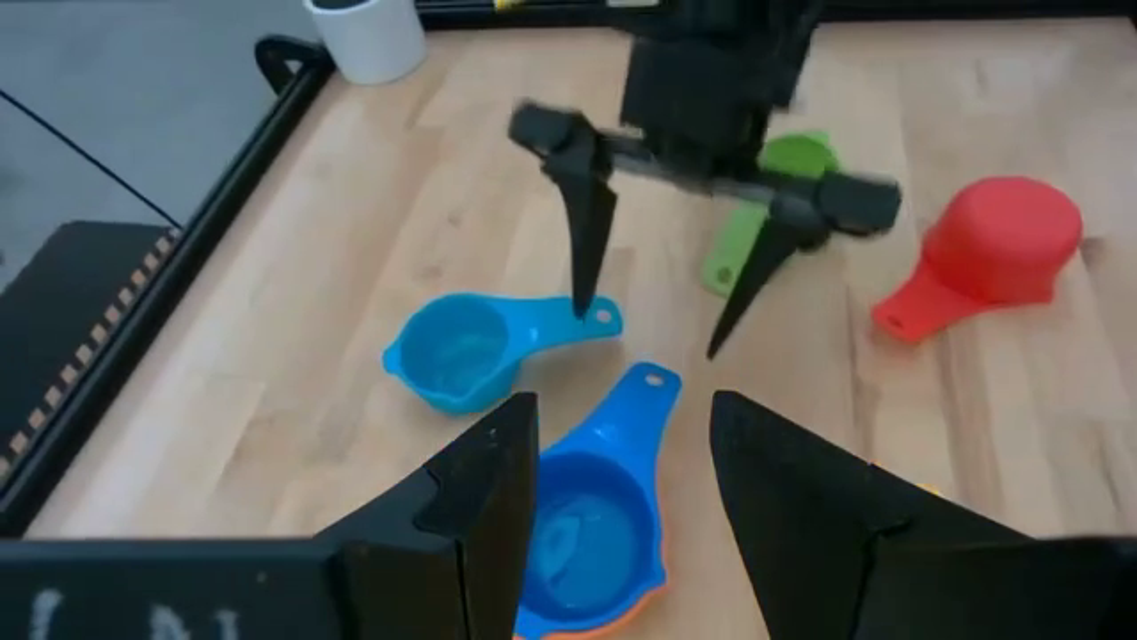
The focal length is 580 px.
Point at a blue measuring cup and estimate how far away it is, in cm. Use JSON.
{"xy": [464, 344], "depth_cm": 37.7}
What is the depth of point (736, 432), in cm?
9.1
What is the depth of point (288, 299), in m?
0.44
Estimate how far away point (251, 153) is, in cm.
51.8
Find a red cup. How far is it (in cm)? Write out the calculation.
Position in the image: (1004, 237)
Edge pixels: (946, 326), (1046, 185)
Size in the image = √((1046 − 946)² + (326 − 185)²) = 173 px
True size ≈ 10.1 cm
Distance from the camera = focal length × true size / size in the image = 580 × 10.1 / 173 = 33.9 cm
